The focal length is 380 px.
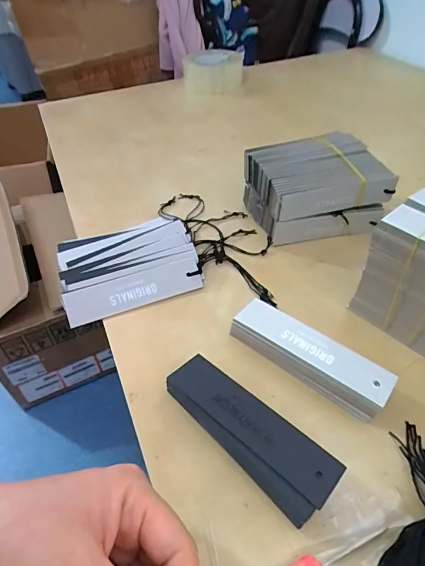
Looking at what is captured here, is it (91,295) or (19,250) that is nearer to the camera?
(91,295)

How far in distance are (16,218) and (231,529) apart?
1.301 m

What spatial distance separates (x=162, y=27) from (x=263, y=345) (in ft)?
2.369

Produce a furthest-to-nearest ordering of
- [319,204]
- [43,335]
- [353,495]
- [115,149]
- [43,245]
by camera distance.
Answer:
[43,245], [43,335], [115,149], [319,204], [353,495]

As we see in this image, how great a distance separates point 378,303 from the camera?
0.328 m

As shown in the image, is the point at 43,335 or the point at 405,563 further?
the point at 43,335

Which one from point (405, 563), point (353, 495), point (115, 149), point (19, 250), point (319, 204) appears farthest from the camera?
point (19, 250)

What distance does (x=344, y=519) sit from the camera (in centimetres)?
23.3

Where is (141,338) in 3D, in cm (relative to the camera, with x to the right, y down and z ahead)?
(-6.2, 4.9, 33.7)

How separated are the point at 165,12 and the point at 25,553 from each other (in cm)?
81.8

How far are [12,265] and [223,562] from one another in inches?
51.73

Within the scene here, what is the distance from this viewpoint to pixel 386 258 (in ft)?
0.958

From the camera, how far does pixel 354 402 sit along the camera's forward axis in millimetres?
277

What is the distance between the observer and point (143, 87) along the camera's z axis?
2.452 feet

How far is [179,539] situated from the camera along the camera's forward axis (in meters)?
0.185

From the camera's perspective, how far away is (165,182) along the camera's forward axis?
0.566 m

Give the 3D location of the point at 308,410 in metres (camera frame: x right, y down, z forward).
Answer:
(0.071, 0.095, 0.284)

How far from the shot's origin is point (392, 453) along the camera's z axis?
26.5 cm

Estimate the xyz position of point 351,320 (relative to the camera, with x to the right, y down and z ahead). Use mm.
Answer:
(130, 35, 357)

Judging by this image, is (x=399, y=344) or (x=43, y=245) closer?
(x=399, y=344)

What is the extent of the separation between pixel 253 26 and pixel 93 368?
962 mm

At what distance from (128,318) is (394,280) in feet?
0.751

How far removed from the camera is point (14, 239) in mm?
1196
